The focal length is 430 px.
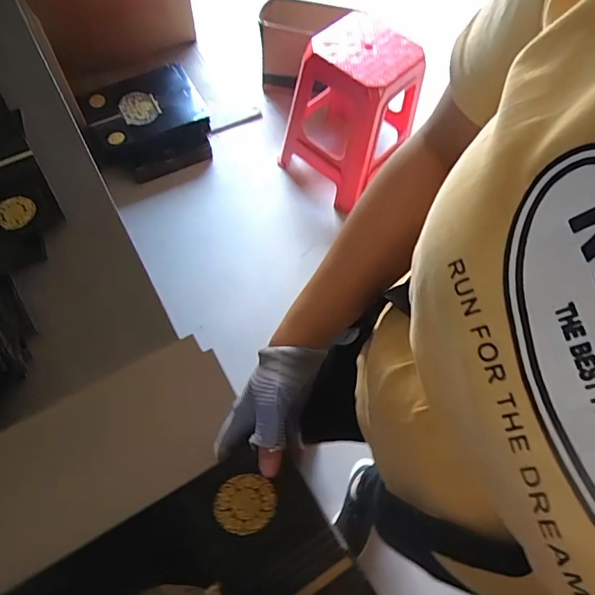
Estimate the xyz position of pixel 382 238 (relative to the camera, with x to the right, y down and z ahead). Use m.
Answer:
(0.072, -0.051, 0.369)

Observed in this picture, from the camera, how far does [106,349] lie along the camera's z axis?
646 millimetres

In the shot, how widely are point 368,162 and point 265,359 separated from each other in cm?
109.2

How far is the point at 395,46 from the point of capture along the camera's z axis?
1218 mm

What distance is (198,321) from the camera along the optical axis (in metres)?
1.283

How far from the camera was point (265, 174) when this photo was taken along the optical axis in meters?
1.549

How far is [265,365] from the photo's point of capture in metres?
0.377

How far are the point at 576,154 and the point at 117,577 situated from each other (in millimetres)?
442

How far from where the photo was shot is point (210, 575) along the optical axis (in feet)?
1.258

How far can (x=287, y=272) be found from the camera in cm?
139.8

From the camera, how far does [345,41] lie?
1224 mm

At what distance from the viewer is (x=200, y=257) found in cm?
134.2

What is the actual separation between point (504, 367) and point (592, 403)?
0.100ft

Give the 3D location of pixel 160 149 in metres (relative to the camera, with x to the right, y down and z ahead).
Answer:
(-0.459, -0.499, 1.458)

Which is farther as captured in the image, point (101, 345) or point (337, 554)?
point (101, 345)

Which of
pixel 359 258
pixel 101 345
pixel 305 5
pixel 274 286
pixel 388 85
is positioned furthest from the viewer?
pixel 305 5

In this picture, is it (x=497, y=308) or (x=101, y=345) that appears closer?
(x=497, y=308)

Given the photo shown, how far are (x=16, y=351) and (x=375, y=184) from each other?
43.6 cm

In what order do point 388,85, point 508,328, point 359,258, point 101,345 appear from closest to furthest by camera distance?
point 508,328
point 359,258
point 101,345
point 388,85

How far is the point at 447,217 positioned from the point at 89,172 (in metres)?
0.590

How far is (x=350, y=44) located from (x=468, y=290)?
126.8 centimetres

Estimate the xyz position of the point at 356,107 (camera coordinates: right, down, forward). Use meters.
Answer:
(0.173, -0.555, 1.267)

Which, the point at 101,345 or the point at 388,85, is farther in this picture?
the point at 388,85
